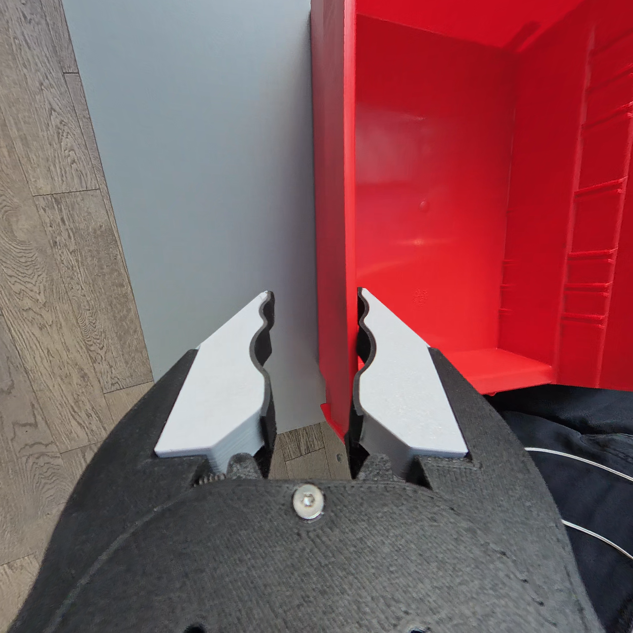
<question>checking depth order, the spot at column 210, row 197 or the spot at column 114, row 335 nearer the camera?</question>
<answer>spot at column 210, row 197</answer>
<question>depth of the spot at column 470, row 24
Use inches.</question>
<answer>7.8</answer>
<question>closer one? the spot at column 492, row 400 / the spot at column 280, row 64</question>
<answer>spot at column 280, row 64</answer>
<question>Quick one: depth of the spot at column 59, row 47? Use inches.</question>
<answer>28.1</answer>
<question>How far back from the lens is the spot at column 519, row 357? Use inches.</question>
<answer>9.4</answer>
